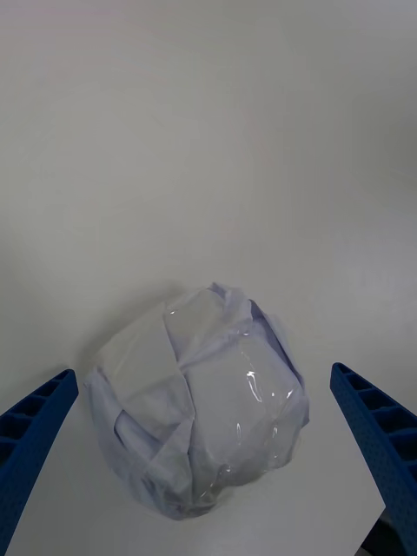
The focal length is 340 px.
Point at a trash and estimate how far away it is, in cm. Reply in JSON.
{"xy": [200, 400], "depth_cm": 9.8}
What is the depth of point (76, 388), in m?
0.14
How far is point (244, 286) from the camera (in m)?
0.19
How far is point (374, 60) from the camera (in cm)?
30.0
